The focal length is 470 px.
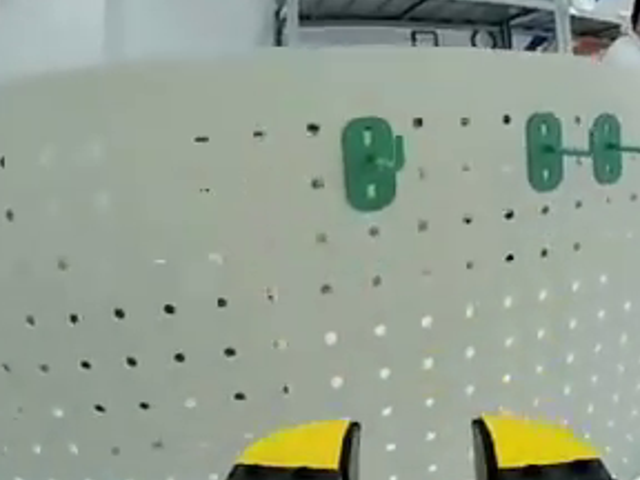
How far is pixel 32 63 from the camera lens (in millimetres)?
1982

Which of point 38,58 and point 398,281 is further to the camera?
point 38,58

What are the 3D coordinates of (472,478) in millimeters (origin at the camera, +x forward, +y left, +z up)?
(272, -93, -161)

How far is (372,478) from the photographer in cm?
25.6

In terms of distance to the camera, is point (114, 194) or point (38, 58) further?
point (38, 58)

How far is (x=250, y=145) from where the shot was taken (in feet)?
0.68

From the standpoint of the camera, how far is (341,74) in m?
0.21

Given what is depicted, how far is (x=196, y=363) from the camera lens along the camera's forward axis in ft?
0.73

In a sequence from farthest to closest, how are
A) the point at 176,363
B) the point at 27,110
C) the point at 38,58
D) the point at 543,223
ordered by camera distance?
the point at 38,58 > the point at 543,223 > the point at 176,363 > the point at 27,110

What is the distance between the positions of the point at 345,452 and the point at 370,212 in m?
0.14

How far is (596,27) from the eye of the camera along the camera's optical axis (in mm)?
2402

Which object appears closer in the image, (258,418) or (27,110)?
(27,110)

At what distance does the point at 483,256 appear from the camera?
24.1cm

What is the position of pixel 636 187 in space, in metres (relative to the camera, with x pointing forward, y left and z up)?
(0.255, -0.205, 0.031)

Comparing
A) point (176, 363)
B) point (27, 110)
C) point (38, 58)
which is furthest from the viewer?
point (38, 58)

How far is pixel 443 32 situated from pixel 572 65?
2758 mm

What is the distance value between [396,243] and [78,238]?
155mm

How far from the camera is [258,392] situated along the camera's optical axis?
232mm

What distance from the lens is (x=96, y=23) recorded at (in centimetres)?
202.7

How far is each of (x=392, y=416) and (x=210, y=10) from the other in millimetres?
2624

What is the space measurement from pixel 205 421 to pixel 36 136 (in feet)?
0.53

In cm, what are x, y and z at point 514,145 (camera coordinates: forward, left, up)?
(23.2, -10.3, 5.0)

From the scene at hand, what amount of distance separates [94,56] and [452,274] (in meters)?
2.38
